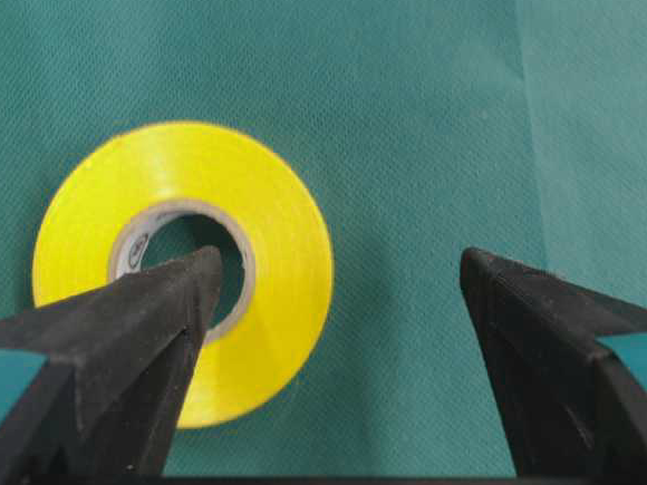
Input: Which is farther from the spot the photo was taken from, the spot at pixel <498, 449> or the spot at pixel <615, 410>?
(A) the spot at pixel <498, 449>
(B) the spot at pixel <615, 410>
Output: (A) the spot at pixel <498, 449>
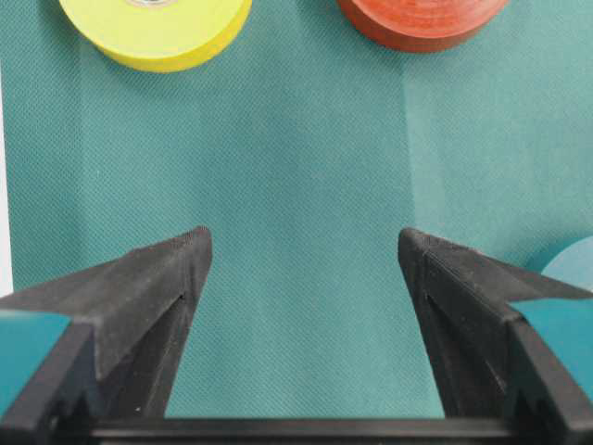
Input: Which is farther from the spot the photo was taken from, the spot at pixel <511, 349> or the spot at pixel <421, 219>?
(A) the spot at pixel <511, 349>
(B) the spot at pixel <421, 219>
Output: (B) the spot at pixel <421, 219>
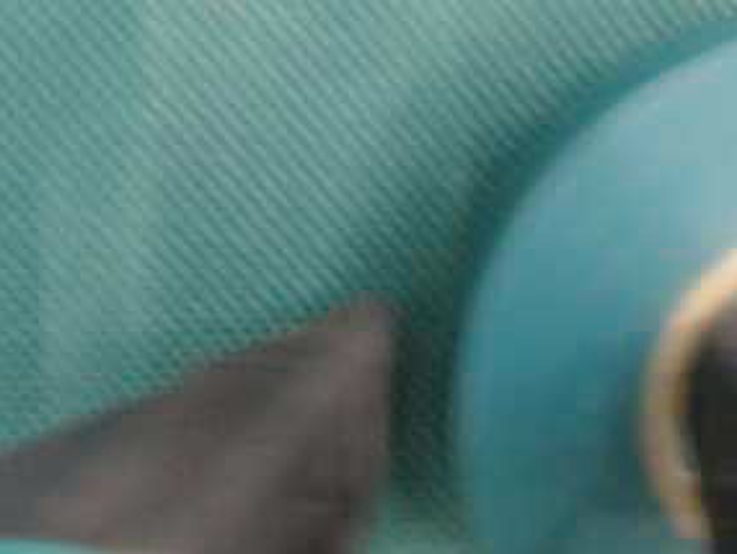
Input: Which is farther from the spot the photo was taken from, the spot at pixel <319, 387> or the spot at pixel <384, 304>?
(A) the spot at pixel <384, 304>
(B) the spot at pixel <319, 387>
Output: (A) the spot at pixel <384, 304>
